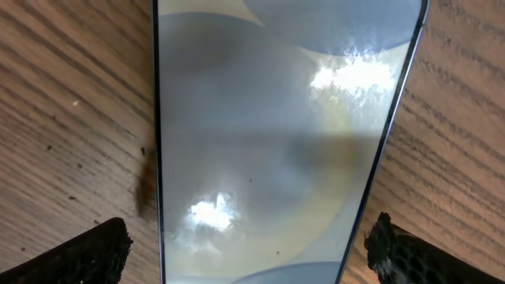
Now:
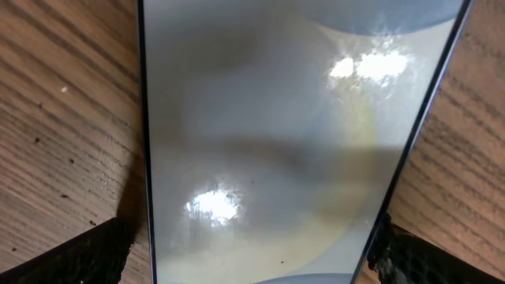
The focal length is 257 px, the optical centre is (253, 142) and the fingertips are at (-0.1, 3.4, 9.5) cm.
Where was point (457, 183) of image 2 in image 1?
[417, 179]
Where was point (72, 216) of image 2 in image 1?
[78, 216]
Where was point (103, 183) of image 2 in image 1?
[107, 185]
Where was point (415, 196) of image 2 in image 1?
[382, 192]
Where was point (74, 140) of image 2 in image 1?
[82, 147]
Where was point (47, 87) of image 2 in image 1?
[60, 101]
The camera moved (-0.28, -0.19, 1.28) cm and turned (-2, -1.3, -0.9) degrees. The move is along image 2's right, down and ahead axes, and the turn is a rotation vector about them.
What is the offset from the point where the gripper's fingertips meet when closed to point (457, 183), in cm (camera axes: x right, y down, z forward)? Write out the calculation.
Match in image 1: (417, 179)
Lens distortion: small
With the camera's turn undone = (417, 179) rotated by (2, 1.3, 0.9) degrees = (424, 173)
Disparity in x = 424 − 457 = -33 px
Pixels from centre = 424 − 253 = 171 px
Depth = (focal length × move right − pixels from centre × move ahead) ÷ disparity = (257 × (-0.28) − 171 × 1.28) ÷ (-33) = (-71.96 − 218.88) ÷ (-33) = -290.84 ÷ (-33) = 8.8 cm
Right of the camera = (x − centre x) × depth ÷ focal length = (457 − 253) × 8.8 ÷ 257 = 7.0 cm
Down from the camera = (y − centre y) × depth ÷ focal length = (183 − 142) × 8.8 ÷ 257 = 1.4 cm
Offset = (right, down, depth) − fingertips = (7.0, 1.4, 8.8) − (-0.1, 3.4, 9.5) = (7.1, -2.0, -0.7) cm
Would closing now pinch that exact spot? no
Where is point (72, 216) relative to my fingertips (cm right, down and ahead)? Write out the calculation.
Match in image 1: (78, 216)
Lens distortion: small
With the camera's turn undone = (78, 216) rotated by (2, 1.3, 0.9) degrees = (87, 203)
Disparity in x = 87 − 72 = 15 px
Pixels from centre = 87 − 253 = -166 px
Depth = (focal length × move right − pixels from centre × move ahead) ÷ disparity = (257 × (-0.28) − (-166) × 1.28) ÷ 15 = (-71.96 − (-212.48)) ÷ 15 = 140.52 ÷ 15 = 9.4 cm
Right of the camera = (x − centre x) × depth ÷ focal length = (72 − 253) × 9.4 ÷ 257 = -6.6 cm
Down from the camera = (y − centre y) × depth ÷ focal length = (216 − 142) × 9.4 ÷ 257 = 2.7 cm
Offset = (right, down, depth) − fingertips = (-6.6, 2.7, 9.4) − (-0.1, 3.4, 9.5) = (-6.5, -0.7, -0.1) cm
Would closing now pinch that exact spot? no
